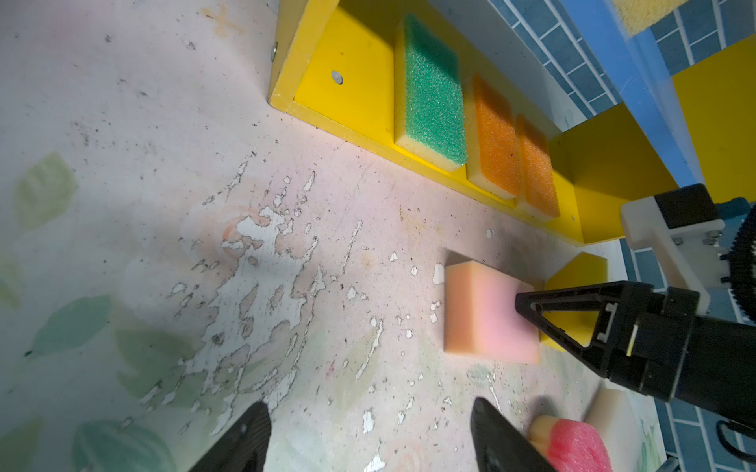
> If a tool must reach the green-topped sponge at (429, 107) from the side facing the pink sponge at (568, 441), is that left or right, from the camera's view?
right
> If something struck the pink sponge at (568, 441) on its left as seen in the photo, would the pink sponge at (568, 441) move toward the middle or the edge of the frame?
the edge
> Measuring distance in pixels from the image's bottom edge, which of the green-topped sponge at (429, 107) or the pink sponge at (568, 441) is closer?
the pink sponge
